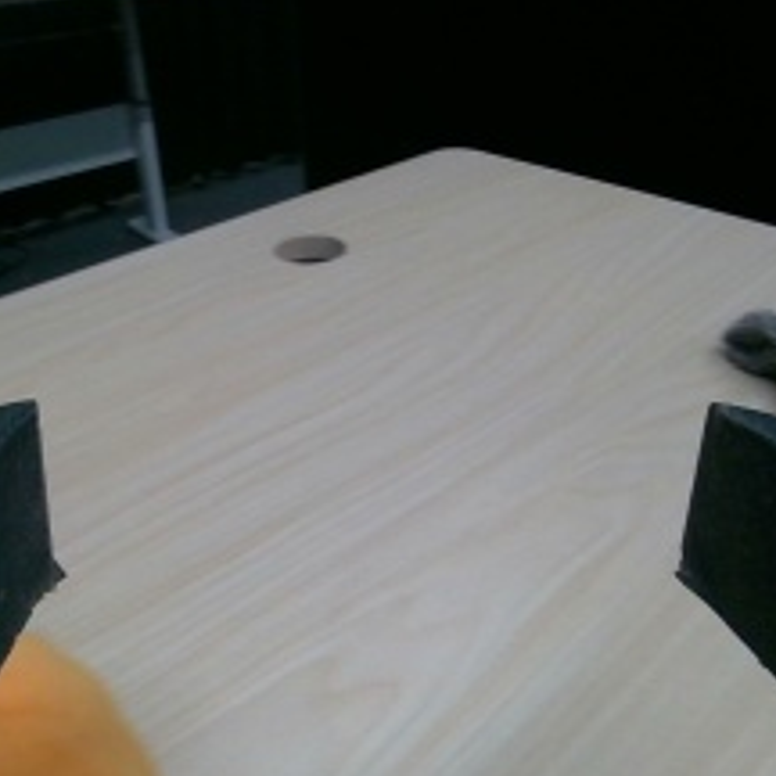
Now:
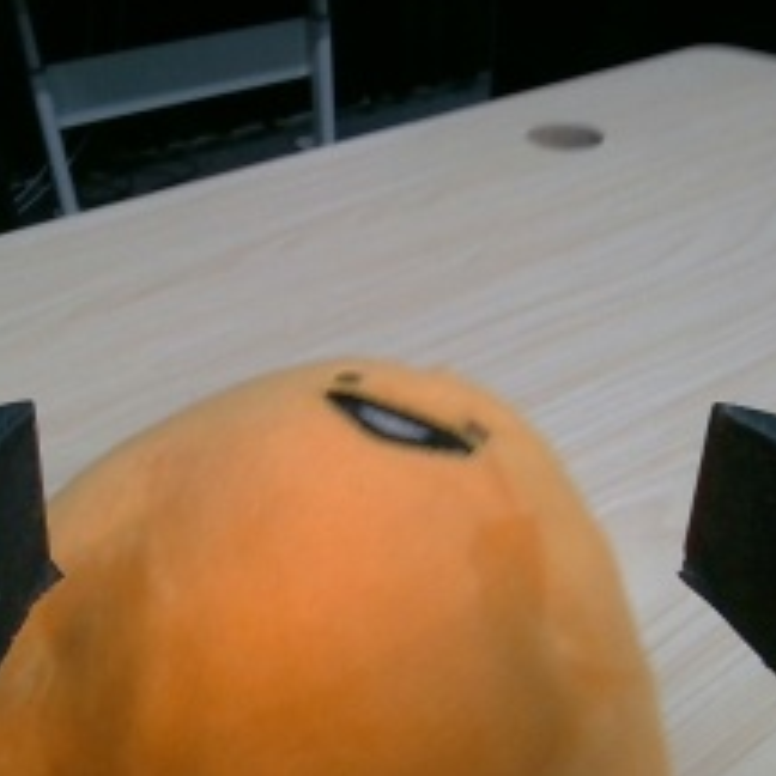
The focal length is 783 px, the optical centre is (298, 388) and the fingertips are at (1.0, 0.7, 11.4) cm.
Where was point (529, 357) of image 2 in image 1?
[238, 501]
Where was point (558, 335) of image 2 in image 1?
[270, 474]
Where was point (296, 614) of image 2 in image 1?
out of view
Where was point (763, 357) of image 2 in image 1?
[454, 481]
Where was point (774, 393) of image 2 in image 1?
[459, 520]
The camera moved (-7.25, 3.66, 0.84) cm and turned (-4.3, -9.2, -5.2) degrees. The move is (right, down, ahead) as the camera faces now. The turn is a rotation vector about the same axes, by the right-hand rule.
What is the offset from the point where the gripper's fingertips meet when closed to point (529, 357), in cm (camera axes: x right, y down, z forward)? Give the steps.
Same point in image 1: (238, 501)
Lens distortion: small
With the camera's turn undone = (238, 501) rotated by (4.3, 9.2, 5.2) degrees = (357, 441)
Disparity in x = 357 − 529 = -172 px
Pixels from centre = 357 − 298 = 59 px
Depth = (focal length × move right − pixels from centre × move ahead) / disparity = (783 × (-7.25) − 59 × 0.84) / (-172) = (-5676.75 − 49.56) / (-172) = -5726.31 / (-172) = 33.3 cm
Right of the camera = (x − centre x) × depth / focal length = (529 − 298) × 33.3 / 783 = 9.8 cm
Down from the camera = (y − centre y) × depth / focal length = (357 − 388) × 33.3 / 783 = -1.3 cm
Offset = (right, down, depth) − fingertips = (9.8, -1.3, 33.3) − (1.0, 0.7, 11.4) = (8.8, -2.0, 21.9) cm
Between the fingers? no
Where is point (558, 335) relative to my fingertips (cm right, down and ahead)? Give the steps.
Same point in image 1: (270, 474)
Lens distortion: small
With the camera's turn undone = (270, 474) rotated by (4.3, 9.2, 5.2) degrees = (391, 418)
Disparity in x = 391 − 558 = -167 px
Pixels from centre = 391 − 298 = 93 px
Depth = (focal length × move right − pixels from centre × move ahead) / disparity = (783 × (-7.25) − 93 × 0.84) / (-167) = (-5676.75 − 78.12) / (-167) = -5754.87 / (-167) = 34.5 cm
Right of the camera = (x − centre x) × depth / focal length = (558 − 298) × 34.5 / 783 = 11.5 cm
Down from the camera = (y − centre y) × depth / focal length = (335 − 388) × 34.5 / 783 = -2.3 cm
Offset = (right, down, depth) − fingertips = (11.5, -2.3, 34.5) − (1.0, 0.7, 11.4) = (10.5, -3.0, 23.1) cm
Between the fingers? no
